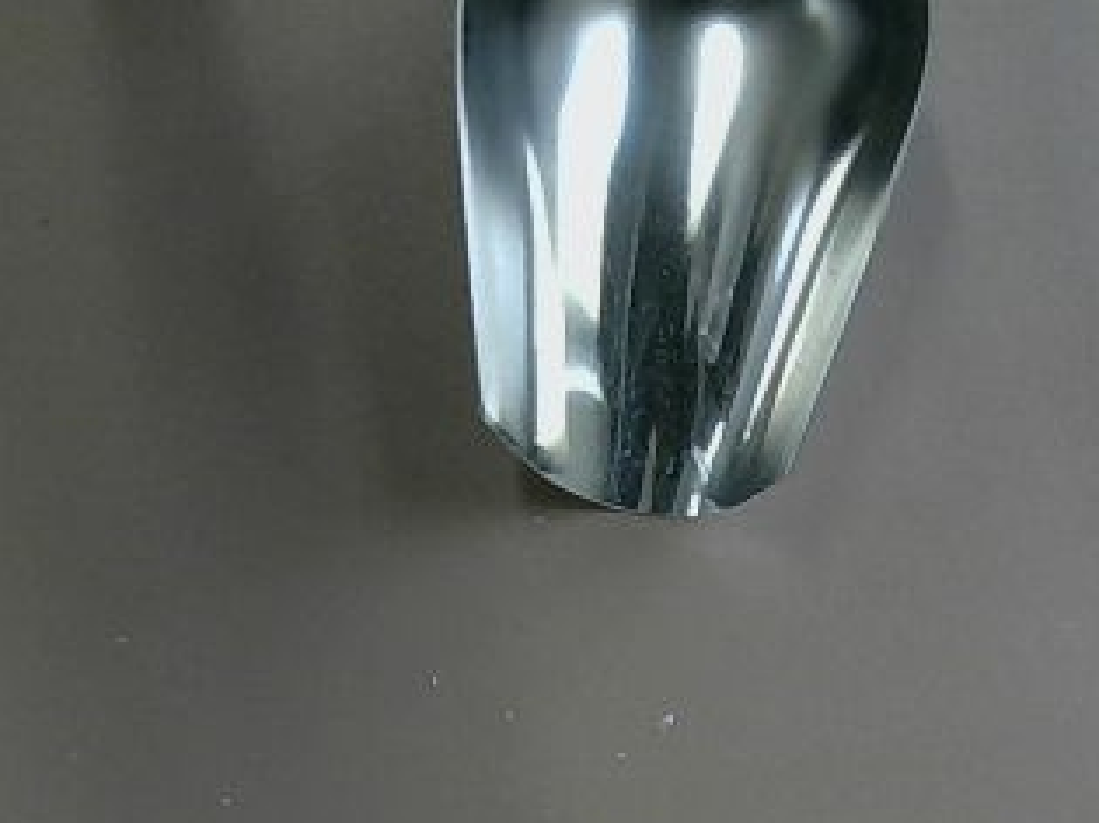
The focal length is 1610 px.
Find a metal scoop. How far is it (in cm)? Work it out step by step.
Location: (692, 12)
Edge pixels: (462, 160), (894, 160)
Apparent size = 894 − 462 = 432 px
Real size ≈ 9.0 cm
Distance = focal length × real size ÷ apparent size = 1610 × 9.0 ÷ 432 = 33.5 cm
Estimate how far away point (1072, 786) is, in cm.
36.2
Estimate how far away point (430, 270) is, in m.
0.366
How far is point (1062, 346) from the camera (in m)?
0.363
